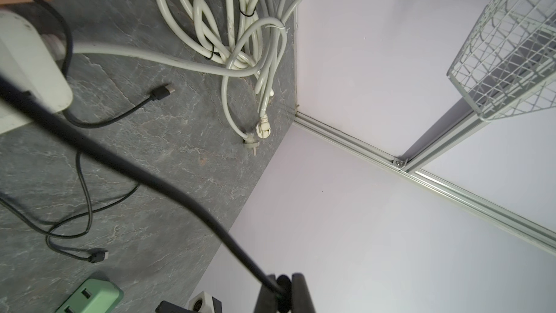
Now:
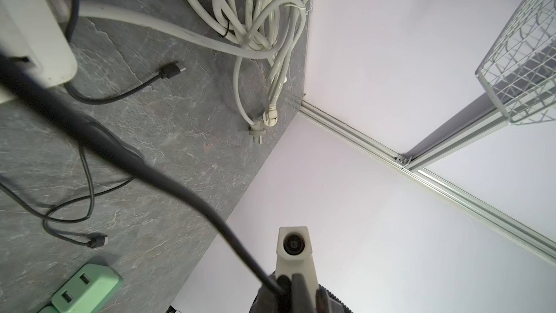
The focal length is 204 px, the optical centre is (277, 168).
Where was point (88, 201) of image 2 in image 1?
[86, 217]
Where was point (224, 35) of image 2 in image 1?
[210, 57]
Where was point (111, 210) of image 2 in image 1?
[110, 225]
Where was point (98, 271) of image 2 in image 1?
[99, 286]
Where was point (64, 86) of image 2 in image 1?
[63, 113]
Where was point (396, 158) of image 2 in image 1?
[392, 161]
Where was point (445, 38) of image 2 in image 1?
[423, 43]
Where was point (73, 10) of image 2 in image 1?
[68, 49]
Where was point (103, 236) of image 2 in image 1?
[103, 251]
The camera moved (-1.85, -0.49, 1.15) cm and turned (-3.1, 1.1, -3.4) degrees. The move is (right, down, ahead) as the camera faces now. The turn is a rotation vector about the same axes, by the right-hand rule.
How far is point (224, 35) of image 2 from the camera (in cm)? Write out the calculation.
Same point in image 1: (210, 57)
Lens distortion: small, but non-square pixels can throw off triangulation
Depth ≈ 21.6 cm
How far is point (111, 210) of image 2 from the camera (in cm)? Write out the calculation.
Same point in image 1: (110, 225)
Lens distortion: small
Corrected for the turn = (110, 225) rotated by (3.1, -1.1, 3.4) degrees = (103, 204)
Shift in x = 103 - 111 = -8 px, too small to triangulate
Depth ≈ 21.5 cm
